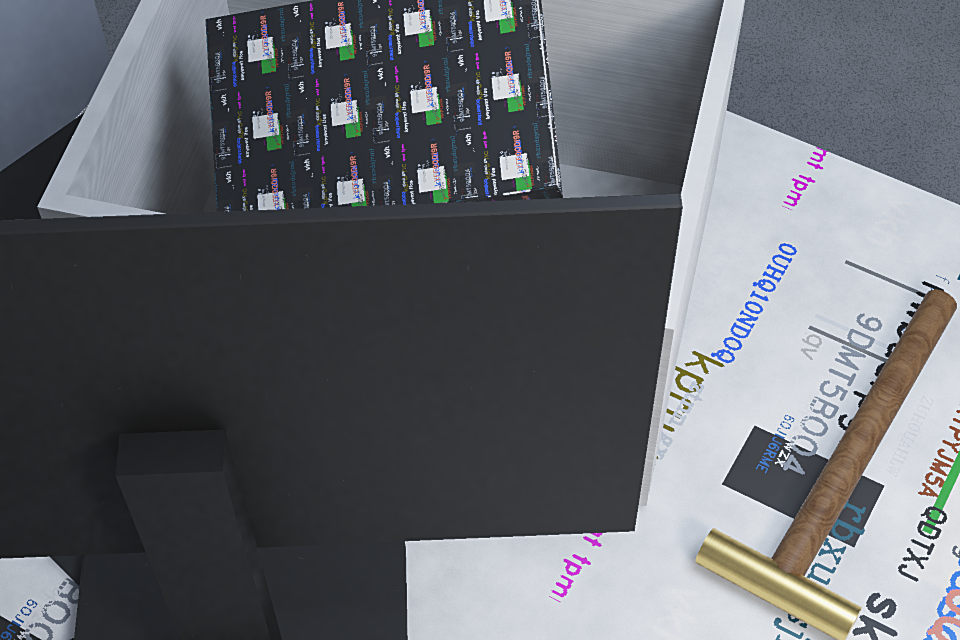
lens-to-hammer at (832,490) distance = 112.1 cm
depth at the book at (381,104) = 106.8 cm
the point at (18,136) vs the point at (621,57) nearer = the point at (621,57)
